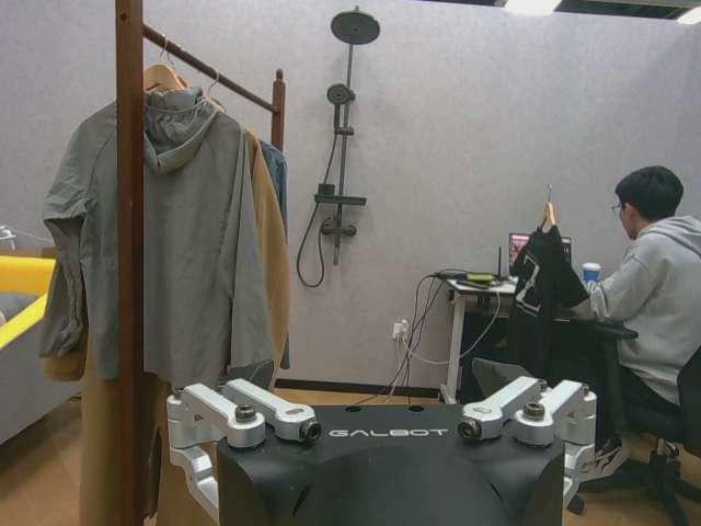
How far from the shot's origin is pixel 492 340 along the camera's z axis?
6.964 feet

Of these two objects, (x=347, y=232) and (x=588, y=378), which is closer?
(x=588, y=378)

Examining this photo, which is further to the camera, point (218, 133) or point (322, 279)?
point (322, 279)

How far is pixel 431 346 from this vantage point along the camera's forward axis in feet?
8.184

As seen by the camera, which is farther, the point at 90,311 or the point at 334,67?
the point at 334,67

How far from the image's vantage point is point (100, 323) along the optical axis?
3.373 ft

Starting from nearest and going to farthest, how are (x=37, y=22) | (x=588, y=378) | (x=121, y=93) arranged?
1. (x=121, y=93)
2. (x=588, y=378)
3. (x=37, y=22)

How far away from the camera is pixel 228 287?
0.962m

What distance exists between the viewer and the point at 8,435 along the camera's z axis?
1.572m

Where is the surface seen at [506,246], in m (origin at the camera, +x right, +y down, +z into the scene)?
(0.870, -0.130, 2.434)

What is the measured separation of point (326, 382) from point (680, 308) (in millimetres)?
1756

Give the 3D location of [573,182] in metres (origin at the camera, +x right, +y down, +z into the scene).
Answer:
(1.228, -0.482, 2.386)

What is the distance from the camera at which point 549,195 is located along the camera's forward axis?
87.53 inches

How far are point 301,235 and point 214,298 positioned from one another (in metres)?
1.451

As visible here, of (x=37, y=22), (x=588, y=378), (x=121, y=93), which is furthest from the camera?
(x=37, y=22)

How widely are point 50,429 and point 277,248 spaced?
164.9 centimetres

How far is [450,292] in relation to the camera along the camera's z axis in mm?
2211

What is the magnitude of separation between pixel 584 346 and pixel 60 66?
9.565ft

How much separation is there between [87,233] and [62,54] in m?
1.933

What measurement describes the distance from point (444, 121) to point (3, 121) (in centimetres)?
241.2

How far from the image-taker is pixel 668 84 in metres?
2.318

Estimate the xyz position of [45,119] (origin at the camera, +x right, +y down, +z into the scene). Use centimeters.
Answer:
(-168.7, -81.9, 234.6)

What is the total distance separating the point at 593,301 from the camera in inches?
59.34
